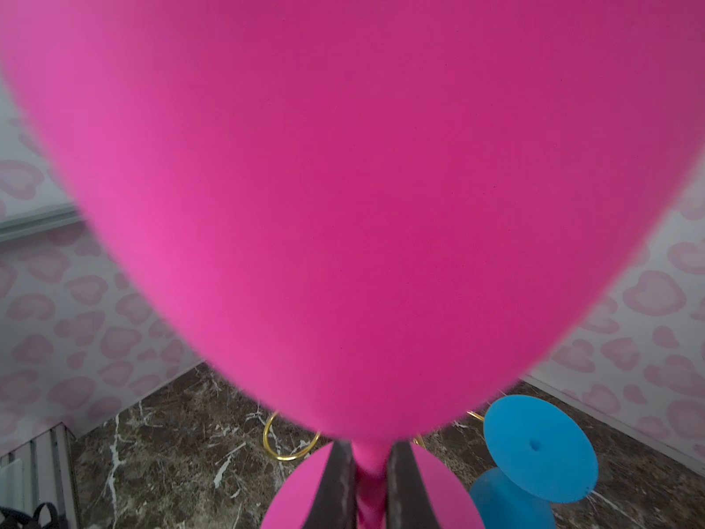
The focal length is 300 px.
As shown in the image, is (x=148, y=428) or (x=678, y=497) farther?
(x=148, y=428)

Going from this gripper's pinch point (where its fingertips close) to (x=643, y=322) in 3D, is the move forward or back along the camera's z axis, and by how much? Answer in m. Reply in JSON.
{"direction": "forward", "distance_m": 0.366}

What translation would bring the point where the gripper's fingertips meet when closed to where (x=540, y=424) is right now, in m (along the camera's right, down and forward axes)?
(0.144, 0.067, 0.132)

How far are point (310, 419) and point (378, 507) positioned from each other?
0.04m

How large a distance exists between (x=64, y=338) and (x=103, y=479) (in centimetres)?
26.7

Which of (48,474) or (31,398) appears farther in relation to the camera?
(31,398)

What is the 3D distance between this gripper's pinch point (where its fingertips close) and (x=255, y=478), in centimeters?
54.0

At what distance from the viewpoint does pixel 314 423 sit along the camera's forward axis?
0.07 meters

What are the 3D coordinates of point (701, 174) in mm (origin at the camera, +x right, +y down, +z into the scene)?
(457, -110, 363)

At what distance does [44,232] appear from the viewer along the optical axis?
1.843 ft

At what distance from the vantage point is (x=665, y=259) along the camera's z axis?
416 mm

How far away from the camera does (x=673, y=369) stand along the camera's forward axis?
45.3 centimetres

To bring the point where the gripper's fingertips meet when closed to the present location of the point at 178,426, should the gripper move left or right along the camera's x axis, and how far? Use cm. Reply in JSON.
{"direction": "left", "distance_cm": 35.6}

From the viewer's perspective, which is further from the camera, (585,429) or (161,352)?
(161,352)

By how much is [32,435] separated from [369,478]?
89.2 cm

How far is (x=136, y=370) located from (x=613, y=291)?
39.44 inches

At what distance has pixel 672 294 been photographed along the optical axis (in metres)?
0.42

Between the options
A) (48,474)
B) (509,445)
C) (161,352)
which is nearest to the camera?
(509,445)

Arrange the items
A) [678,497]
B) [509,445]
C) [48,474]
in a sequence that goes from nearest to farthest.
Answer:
[509,445] → [678,497] → [48,474]

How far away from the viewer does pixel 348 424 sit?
6.8 cm

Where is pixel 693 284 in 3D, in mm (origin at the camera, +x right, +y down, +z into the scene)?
(494, 26, 402)

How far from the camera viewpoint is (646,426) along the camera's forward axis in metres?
0.51

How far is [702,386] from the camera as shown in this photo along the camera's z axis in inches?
17.02

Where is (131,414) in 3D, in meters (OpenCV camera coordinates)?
(-0.470, 0.299, 0.654)

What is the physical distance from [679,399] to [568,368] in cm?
15.5

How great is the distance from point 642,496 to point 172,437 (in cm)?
81.2

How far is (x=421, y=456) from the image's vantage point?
0.338 feet
